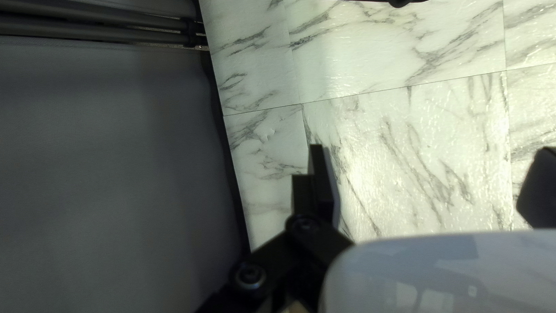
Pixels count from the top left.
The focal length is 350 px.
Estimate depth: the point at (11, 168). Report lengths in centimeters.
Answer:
35.0
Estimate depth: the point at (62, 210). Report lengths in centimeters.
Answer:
39.1
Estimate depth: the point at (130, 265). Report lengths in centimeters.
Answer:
46.6
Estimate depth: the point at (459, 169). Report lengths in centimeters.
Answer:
54.2
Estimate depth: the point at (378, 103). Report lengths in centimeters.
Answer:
56.1
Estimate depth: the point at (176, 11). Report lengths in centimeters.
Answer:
59.4
